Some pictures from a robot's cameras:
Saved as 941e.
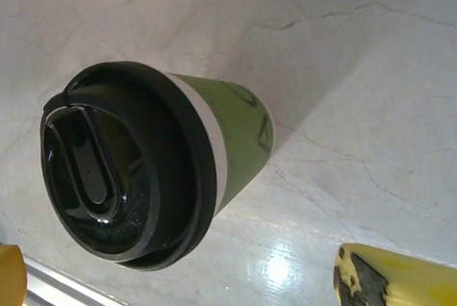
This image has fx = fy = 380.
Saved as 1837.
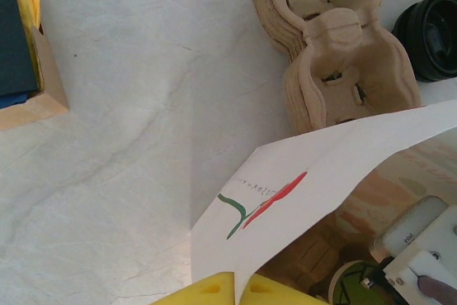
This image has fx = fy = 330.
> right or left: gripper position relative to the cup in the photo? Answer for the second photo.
Left.
